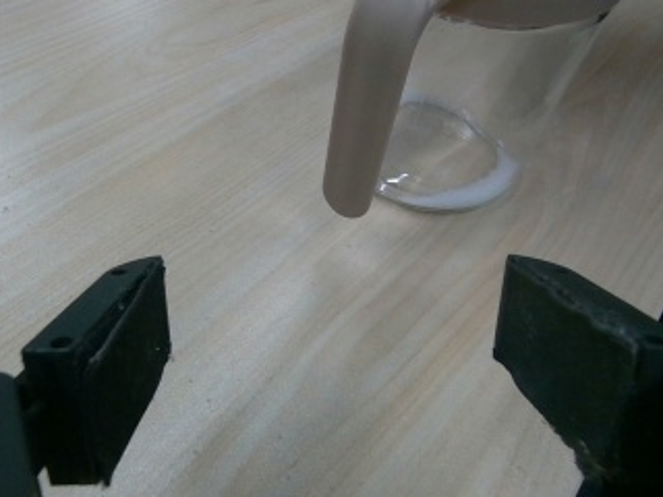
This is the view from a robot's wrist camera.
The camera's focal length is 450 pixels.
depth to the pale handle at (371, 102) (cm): 12
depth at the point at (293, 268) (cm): 16
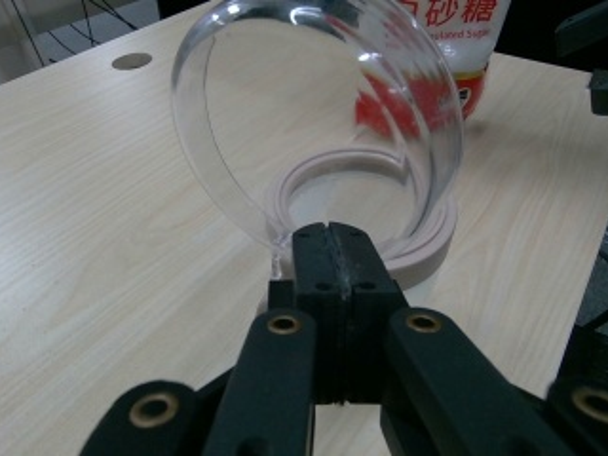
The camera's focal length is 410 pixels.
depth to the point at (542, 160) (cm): 34
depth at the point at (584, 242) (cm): 28
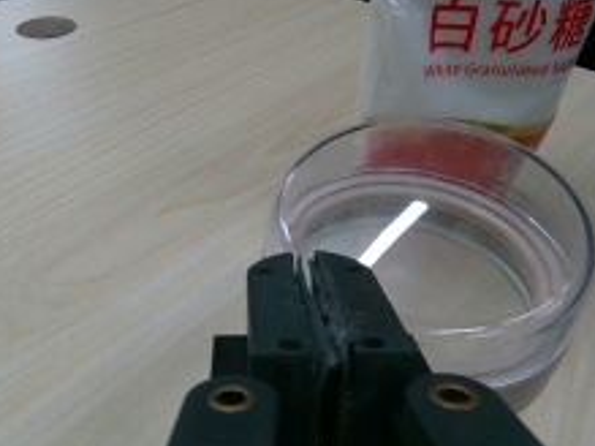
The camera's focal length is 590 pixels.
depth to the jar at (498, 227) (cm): 17
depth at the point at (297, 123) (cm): 39
